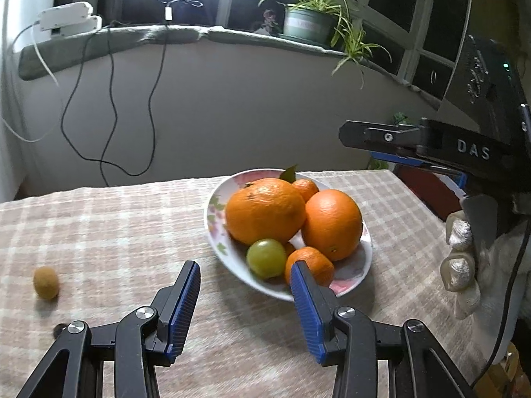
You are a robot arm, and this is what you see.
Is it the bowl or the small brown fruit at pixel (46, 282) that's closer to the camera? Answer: The small brown fruit is the nearer one.
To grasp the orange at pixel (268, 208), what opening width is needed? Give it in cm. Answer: It's about 7.0 centimeters across.
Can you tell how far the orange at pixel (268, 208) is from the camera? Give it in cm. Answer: About 19.3 centimeters.
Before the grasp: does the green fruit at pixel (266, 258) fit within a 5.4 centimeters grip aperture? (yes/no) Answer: Yes.
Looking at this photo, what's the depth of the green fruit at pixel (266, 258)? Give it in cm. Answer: Roughly 18.2 centimeters.
